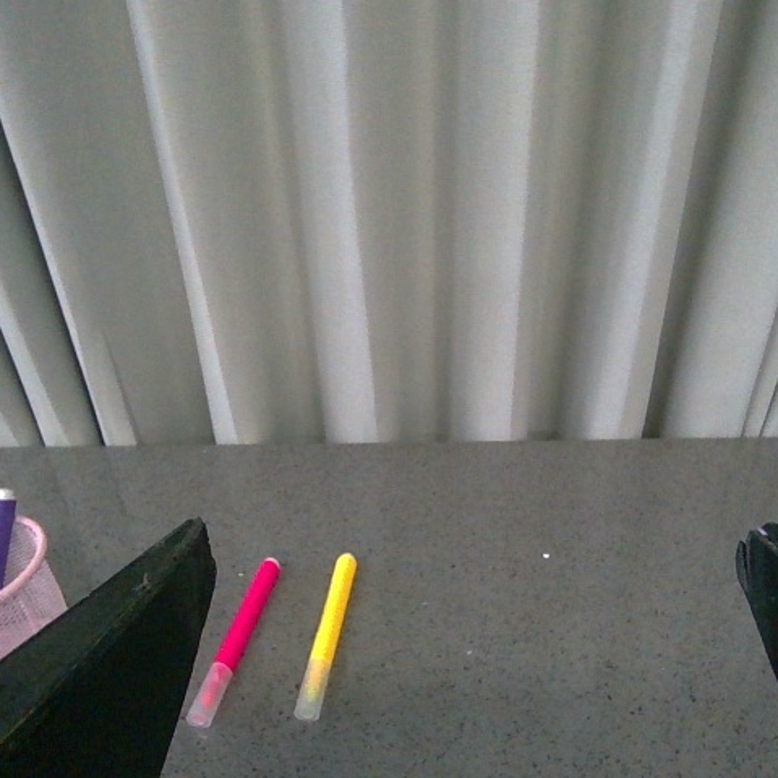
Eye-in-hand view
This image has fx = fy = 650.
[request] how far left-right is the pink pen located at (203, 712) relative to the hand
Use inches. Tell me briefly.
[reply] 5.3 in left, approximately.
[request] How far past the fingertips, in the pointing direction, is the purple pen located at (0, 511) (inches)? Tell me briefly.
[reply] Roughly 9.0 in ahead of the tips.
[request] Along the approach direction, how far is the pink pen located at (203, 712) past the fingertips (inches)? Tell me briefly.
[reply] Approximately 6.4 in.
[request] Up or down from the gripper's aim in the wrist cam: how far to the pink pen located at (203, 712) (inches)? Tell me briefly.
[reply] It's 11.3 in down.
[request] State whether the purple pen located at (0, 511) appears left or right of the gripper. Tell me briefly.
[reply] For the purple pen located at (0, 511), it's left.
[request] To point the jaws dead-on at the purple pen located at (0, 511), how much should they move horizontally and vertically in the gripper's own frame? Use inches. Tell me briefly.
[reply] It's 10.4 in left and 7.4 in down.
